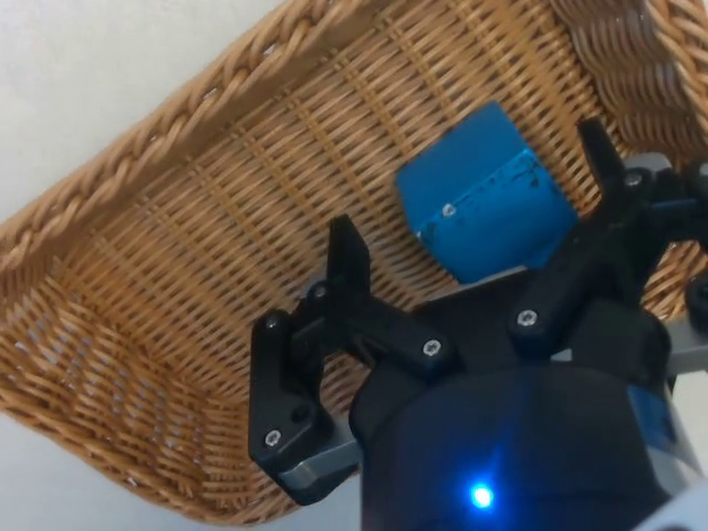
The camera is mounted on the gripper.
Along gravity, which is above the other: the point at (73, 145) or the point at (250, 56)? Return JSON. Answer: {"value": "point at (250, 56)"}
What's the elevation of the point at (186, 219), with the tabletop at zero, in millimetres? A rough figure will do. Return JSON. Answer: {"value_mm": 15}
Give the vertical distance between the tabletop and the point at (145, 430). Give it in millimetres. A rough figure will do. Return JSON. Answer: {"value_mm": 44}
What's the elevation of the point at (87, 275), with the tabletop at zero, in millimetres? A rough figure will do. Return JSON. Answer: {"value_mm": 17}
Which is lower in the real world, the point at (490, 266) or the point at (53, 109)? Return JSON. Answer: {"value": "point at (53, 109)"}
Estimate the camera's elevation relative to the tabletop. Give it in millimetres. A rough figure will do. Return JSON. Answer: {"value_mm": 275}
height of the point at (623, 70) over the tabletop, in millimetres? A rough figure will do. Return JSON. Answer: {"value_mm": 30}
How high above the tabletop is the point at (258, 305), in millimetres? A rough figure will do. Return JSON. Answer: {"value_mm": 16}
